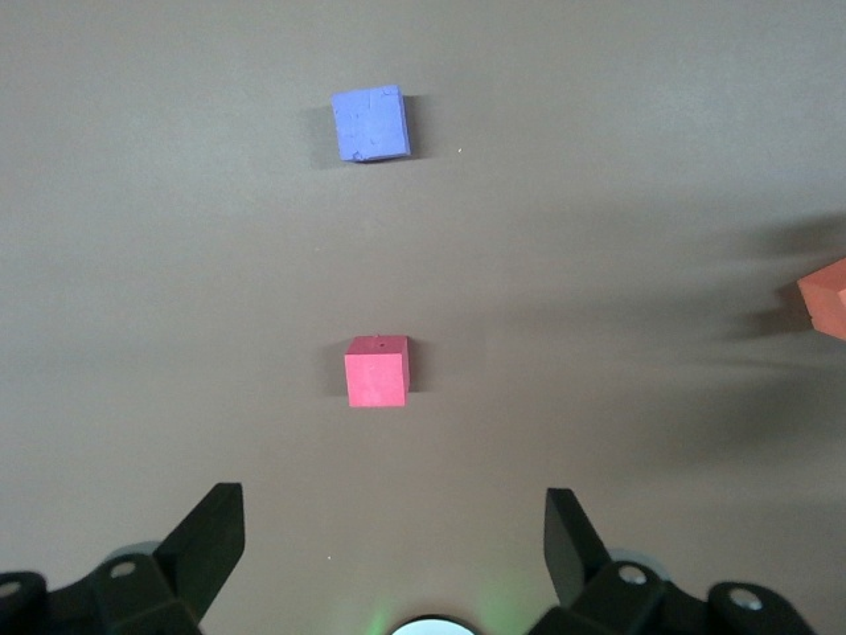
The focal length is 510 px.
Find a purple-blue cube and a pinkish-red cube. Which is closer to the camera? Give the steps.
Purple-blue cube: at (369, 123), depth ≈ 46.1 cm
Pinkish-red cube: at (376, 371), depth ≈ 53.3 cm
Comparison: 46.1 < 53.3
Answer: purple-blue cube
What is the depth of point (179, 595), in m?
0.115
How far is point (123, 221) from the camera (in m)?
0.558
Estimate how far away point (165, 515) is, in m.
0.665
